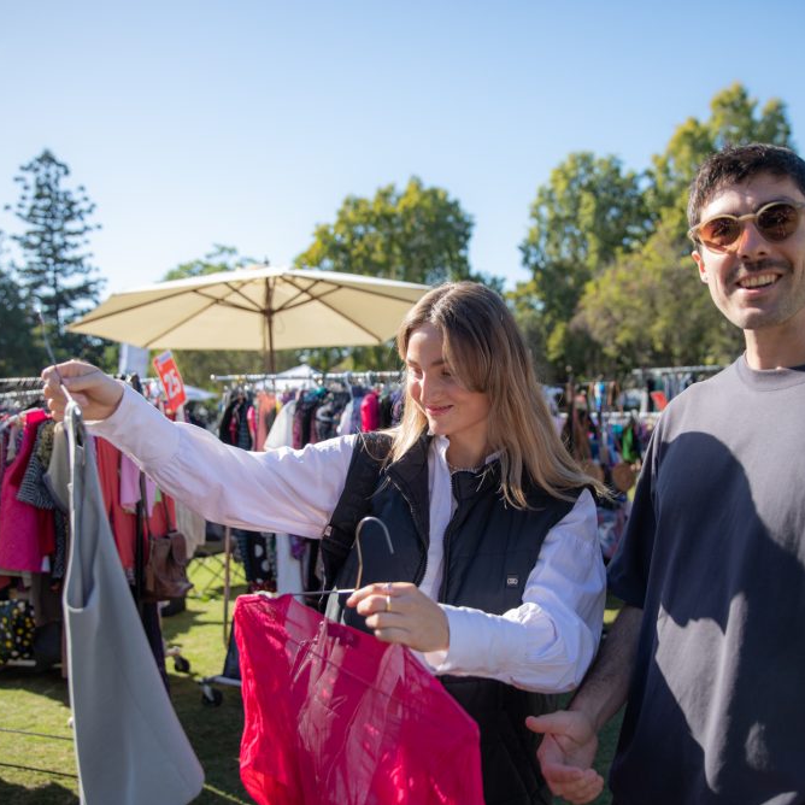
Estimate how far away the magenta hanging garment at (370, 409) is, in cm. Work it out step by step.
Edges: (369, 391), (369, 431)
True size: about 28.9 cm
Size in the image = 431 - 391 = 40 px
Focal length: about 770 px
Depth = focal length * true size / size in the image = 770 * 28.9 / 40 = 556.3 cm
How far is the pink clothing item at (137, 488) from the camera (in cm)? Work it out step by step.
Edges: (128, 456), (128, 512)
True size: about 32.9 cm
Size in the image = 512 - 456 = 56 px
Depth = focal length * true size / size in the image = 770 * 32.9 / 56 = 452.4 cm
